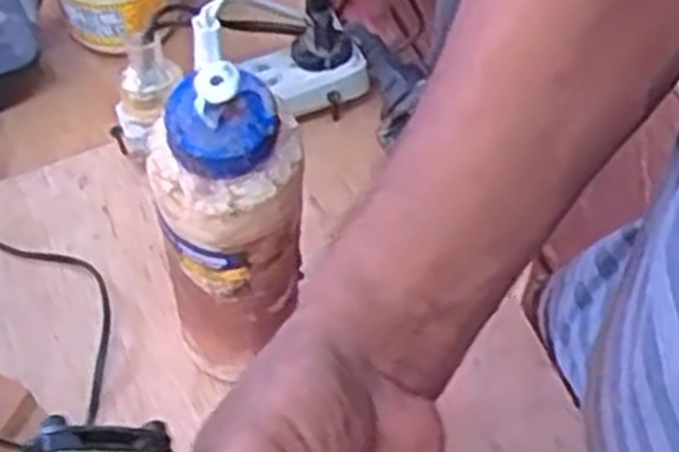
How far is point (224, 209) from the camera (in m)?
0.411
